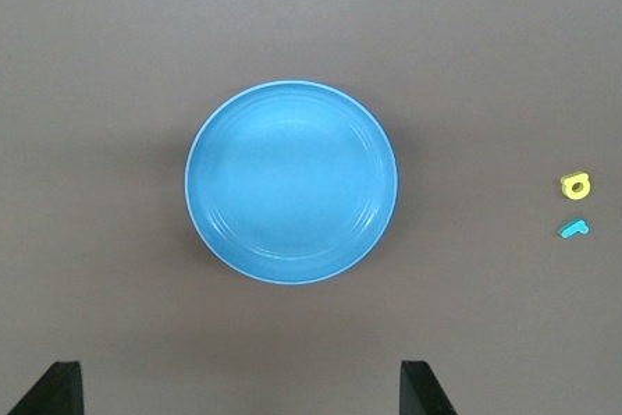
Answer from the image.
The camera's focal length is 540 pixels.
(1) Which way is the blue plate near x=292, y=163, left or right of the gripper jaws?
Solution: Right.
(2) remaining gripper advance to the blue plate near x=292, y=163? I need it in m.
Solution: 0.359 m.
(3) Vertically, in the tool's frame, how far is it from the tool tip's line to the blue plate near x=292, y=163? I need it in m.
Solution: Up 0.036 m.
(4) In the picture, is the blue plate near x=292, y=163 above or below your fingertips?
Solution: Above.
